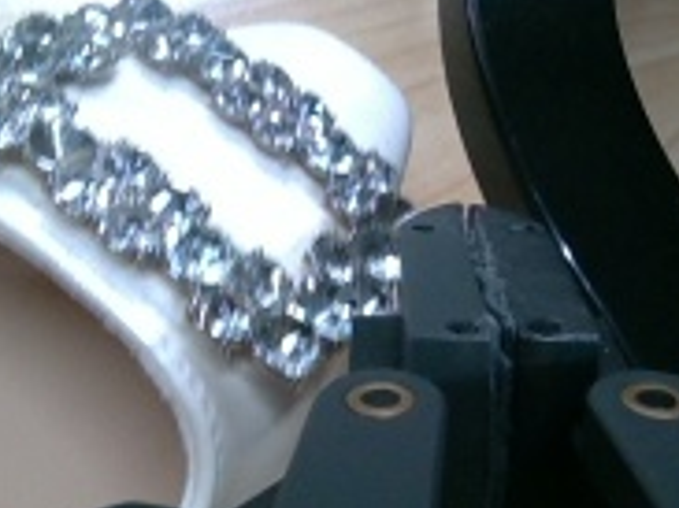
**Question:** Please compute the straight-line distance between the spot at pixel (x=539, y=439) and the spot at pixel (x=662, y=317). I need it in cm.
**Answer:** About 7.6 centimetres.

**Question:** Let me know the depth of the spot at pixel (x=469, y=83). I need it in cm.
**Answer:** Roughly 16.5 centimetres.

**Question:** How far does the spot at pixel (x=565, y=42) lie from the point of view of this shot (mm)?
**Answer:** Around 173 millimetres.

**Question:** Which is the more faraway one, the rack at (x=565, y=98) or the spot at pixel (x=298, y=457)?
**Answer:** The rack at (x=565, y=98), by depth.

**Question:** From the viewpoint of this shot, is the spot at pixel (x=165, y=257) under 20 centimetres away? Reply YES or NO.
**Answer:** YES.

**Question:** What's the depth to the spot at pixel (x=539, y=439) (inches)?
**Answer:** Its depth is about 3.2 inches.

